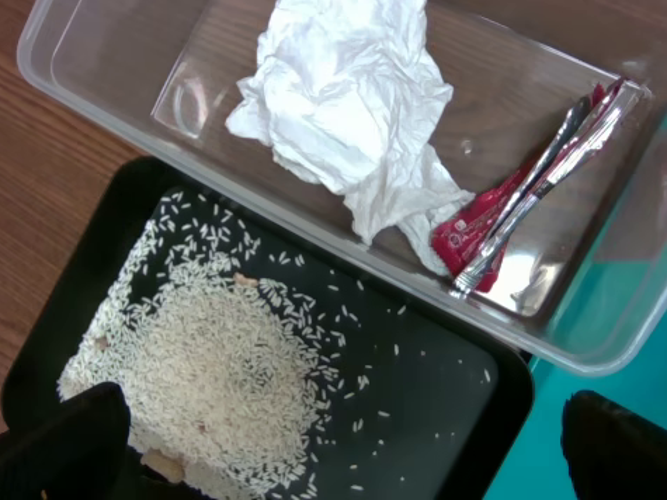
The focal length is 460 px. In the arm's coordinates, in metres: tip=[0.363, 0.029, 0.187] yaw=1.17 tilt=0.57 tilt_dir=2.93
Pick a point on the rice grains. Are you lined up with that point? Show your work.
Rice grains: at (221, 374)
Where the gripper would land: (382, 333)
Gap right in the image ≈ -0.104 m
Gap up in the image ≈ -0.029 m
Image right, in the arm's axes = (cos(yaw), sin(yaw)) = (cos(1.17), sin(1.17)) = (0.390, 0.921)
Image up, in the arm's axes = (-sin(yaw), cos(yaw)) = (-0.921, 0.390)
Move = gap right × image right + gap up × image up = -0.104 × (0.390, 0.921) + (-0.029) × (-0.921, 0.390) = (-0.014, -0.107) m
Goal = tip + move = (0.363, 0.029) + (-0.014, -0.107) = (0.349, -0.078) m
Length of the move = √((-0.014)² + (-0.107)²) = 0.108 m
Lined up (within 0.02 m)? 0.108 ≥ 0.02, so no
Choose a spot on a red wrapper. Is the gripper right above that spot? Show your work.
Red wrapper: at (462, 233)
Where the gripper would land: (382, 333)
Gap right in the image ≈ 0.047 m
Gap up in the image ≈ 0.059 m
Image right, in the arm's axes = (cos(yaw), sin(yaw)) = (cos(1.17), sin(1.17)) = (0.390, 0.921)
Image up, in the arm's axes = (-sin(yaw), cos(yaw)) = (-0.921, 0.390)
Move = gap right × image right + gap up × image up = 0.047 × (0.390, 0.921) + 0.059 × (-0.921, 0.390) = (-0.036, 0.066) m
Goal = tip + move = (0.363, 0.029) + (-0.036, 0.066) = (0.327, 0.095) m
Length of the move = √((-0.036)² + 0.066²) = 0.075 m
Lined up (within 0.02 m)? 0.075 ≥ 0.02, so no
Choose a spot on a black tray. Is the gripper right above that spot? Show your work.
Black tray: at (461, 402)
Where the gripper would land: (382, 333)
Gap right in the image ≈ 0.048 m
Gap up in the image ≈ -0.041 m
Image right, in the arm's axes = (cos(yaw), sin(yaw)) = (cos(1.17), sin(1.17)) = (0.390, 0.921)
Image up, in the arm's axes = (-sin(yaw), cos(yaw)) = (-0.921, 0.390)
Move = gap right × image right + gap up × image up = 0.048 × (0.390, 0.921) + (-0.041) × (-0.921, 0.390) = (0.056, 0.028) m
Goal = tip + move = (0.363, 0.029) + (0.056, 0.028) = (0.419, 0.057) m
Length of the move = √(0.056² + 0.028²) = 0.063 m
Lined up (within 0.02 m)? 0.063 ≥ 0.02, so no
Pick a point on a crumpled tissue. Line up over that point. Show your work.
Crumpled tissue: at (340, 99)
Where the gripper would land: (382, 333)
Gap right in the image ≈ -0.024 m
Gap up in the image ≈ 0.138 m
Image right, in the arm's axes = (cos(yaw), sin(yaw)) = (cos(1.17), sin(1.17)) = (0.390, 0.921)
Image up, in the arm's axes = (-sin(yaw), cos(yaw)) = (-0.921, 0.390)
Move = gap right × image right + gap up × image up = -0.024 × (0.390, 0.921) + 0.138 × (-0.921, 0.390) = (-0.136, 0.032) m
Goal = tip + move = (0.363, 0.029) + (-0.136, 0.032) = (0.227, 0.061) m
Length of the move = √((-0.136)² + 0.032²) = 0.140 m
Lined up to begin with (within 0.02 m)? 0.140 ≥ 0.02, so no
